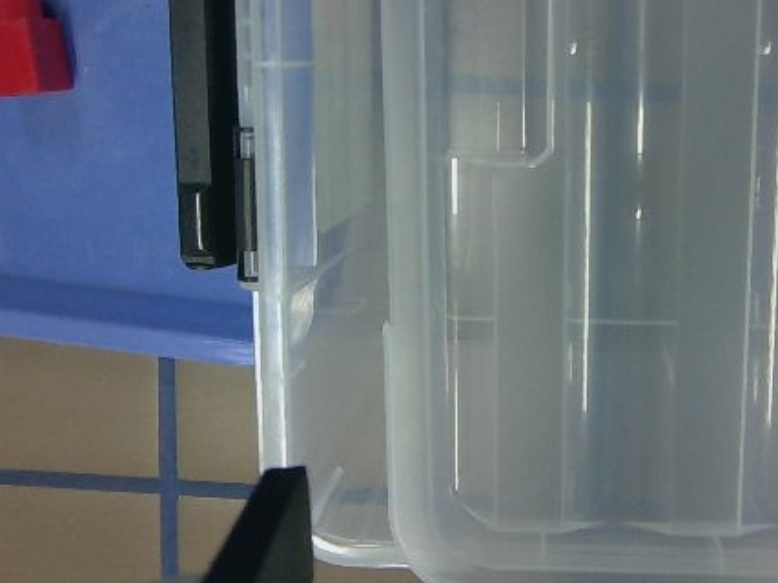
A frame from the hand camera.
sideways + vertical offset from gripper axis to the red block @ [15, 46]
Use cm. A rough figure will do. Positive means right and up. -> (-25, 9)
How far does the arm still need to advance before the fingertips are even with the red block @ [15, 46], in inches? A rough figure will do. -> 10
